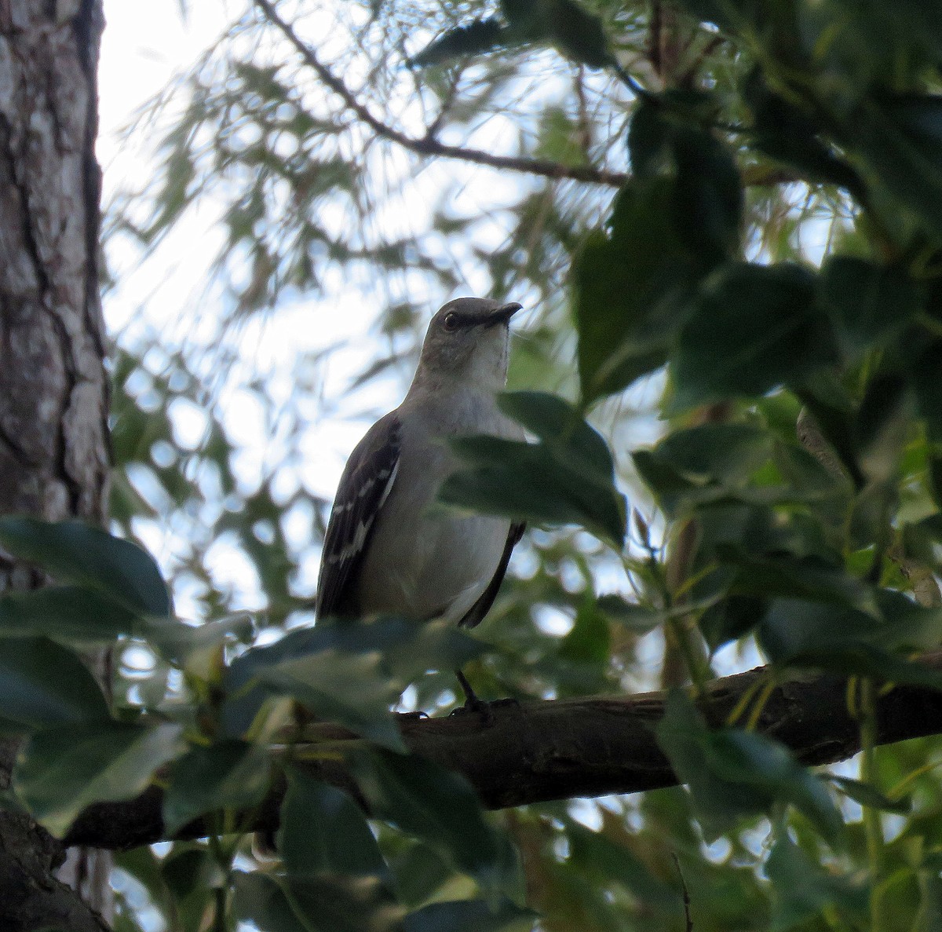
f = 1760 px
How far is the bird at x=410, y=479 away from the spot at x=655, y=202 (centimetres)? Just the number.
34.4

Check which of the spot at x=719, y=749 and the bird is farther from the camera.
bird

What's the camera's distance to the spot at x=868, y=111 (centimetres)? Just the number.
31.6

